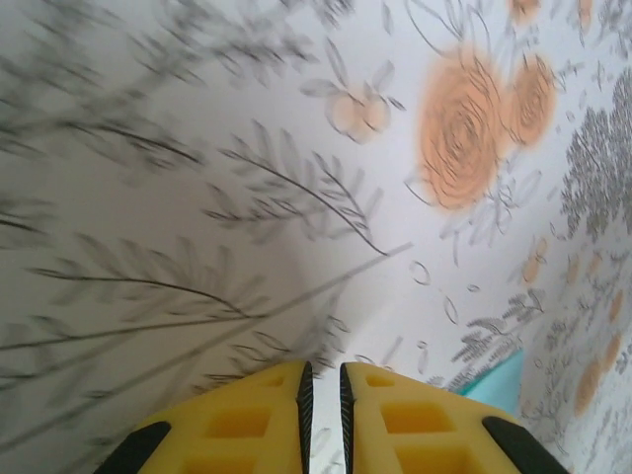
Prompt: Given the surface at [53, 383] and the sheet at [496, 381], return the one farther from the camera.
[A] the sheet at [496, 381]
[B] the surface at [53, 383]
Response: [A]

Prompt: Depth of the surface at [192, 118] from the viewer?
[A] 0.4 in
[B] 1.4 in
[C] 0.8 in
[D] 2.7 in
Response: [D]

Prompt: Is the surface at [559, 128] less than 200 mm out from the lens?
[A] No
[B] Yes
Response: [B]

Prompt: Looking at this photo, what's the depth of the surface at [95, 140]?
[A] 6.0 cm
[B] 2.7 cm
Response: [A]

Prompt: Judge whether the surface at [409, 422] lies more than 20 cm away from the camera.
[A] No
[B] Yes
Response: [A]

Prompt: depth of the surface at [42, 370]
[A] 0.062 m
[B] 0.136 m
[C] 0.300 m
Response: [A]

